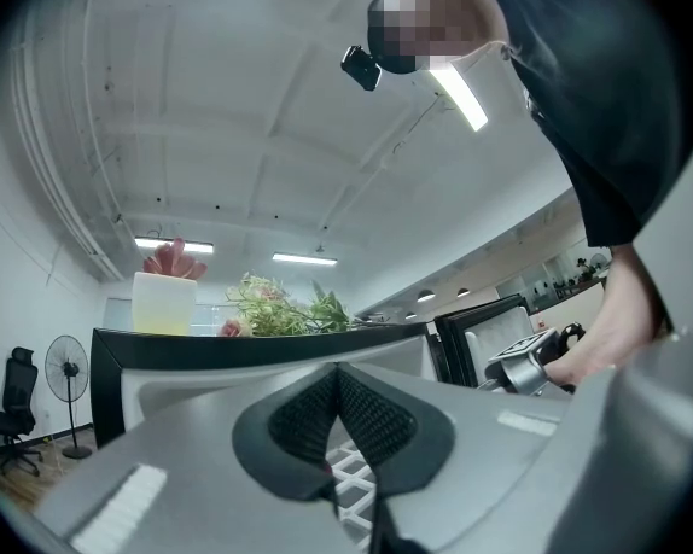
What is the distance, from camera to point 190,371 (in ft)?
0.279

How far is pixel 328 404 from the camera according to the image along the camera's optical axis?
0.302ft

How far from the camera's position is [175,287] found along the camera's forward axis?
108 mm

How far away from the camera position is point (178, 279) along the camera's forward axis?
110mm

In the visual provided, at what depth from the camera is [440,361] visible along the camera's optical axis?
0.976 feet

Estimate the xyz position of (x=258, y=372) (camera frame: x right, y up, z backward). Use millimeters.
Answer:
(-63, -69, -115)

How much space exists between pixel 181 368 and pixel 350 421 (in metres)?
0.108

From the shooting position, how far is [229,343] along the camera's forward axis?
0.107m

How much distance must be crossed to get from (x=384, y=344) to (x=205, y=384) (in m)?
0.189

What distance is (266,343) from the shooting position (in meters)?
0.125

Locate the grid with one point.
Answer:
[349, 472]

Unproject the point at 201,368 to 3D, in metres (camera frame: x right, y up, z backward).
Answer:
(-0.093, -0.059, -0.090)

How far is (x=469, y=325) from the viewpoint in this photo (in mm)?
307

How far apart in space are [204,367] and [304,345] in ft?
0.256
